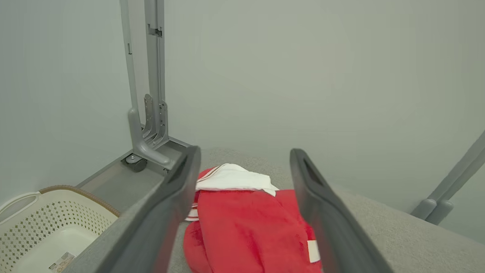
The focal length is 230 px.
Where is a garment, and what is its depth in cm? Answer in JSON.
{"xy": [245, 243], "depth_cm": 23.2}
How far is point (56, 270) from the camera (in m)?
0.54
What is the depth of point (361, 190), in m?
0.71
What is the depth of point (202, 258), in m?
0.23
